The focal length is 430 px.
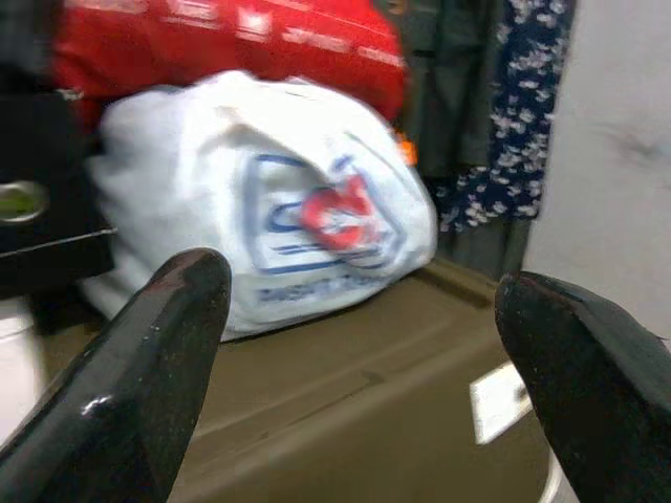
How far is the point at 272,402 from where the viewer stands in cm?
29.5

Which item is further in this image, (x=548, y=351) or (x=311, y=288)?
(x=311, y=288)

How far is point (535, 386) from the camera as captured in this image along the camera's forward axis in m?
0.087

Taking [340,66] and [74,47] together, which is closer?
[74,47]

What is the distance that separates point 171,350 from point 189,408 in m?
0.017

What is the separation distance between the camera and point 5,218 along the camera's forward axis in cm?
26.2

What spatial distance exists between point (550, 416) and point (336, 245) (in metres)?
0.304

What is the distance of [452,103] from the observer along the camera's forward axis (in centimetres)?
95.0

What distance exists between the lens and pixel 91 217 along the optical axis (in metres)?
0.295

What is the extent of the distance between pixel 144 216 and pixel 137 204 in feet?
0.047

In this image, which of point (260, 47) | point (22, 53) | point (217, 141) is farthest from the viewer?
point (260, 47)

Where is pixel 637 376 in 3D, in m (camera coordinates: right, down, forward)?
(0.042, 0.018, 0.060)

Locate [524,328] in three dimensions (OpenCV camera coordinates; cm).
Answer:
(3.9, 1.6, 9.0)

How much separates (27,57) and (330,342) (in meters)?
0.284

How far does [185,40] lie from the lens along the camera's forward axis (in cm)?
38.7

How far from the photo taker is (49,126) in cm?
26.1

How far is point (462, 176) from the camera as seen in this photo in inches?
41.62

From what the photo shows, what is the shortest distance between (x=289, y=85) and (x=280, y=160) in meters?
0.137

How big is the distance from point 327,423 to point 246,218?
0.172 m

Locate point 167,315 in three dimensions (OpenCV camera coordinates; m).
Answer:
(-0.027, 0.010, 0.067)

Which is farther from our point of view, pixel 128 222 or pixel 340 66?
pixel 340 66

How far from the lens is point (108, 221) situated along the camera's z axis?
1.005 feet

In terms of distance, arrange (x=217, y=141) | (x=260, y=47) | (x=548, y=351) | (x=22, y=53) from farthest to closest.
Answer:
1. (x=260, y=47)
2. (x=217, y=141)
3. (x=22, y=53)
4. (x=548, y=351)
